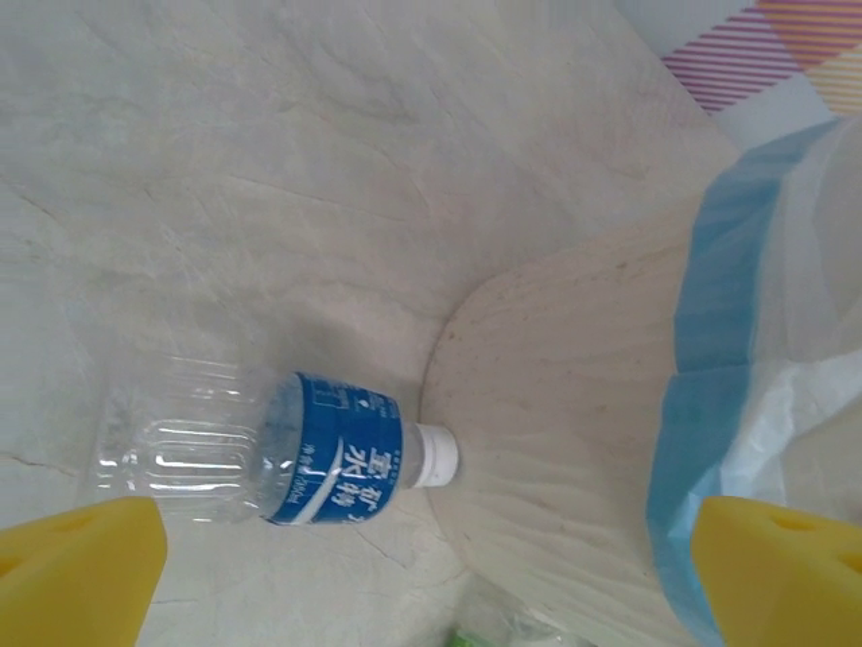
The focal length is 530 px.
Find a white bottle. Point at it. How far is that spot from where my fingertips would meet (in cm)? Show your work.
Where the fingertips would meet: at (427, 525), depth: about 9.3 cm
White bottle: at (225, 444), depth: about 24.9 cm
Forward = object depth - fingertip depth = 24.9 - 9.3 = 15.6 cm
Right of the fingertips: about -9.4 cm
Down from the fingertips: about 2.1 cm
Total distance = sqrt(forward^2 + right^2 + down^2) = sqrt(15.6^2 + (-9.4)^2 + 2.1^2) = 18.3 cm
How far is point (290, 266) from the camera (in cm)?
27.6
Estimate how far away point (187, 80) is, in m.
0.259
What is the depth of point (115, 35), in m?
0.244
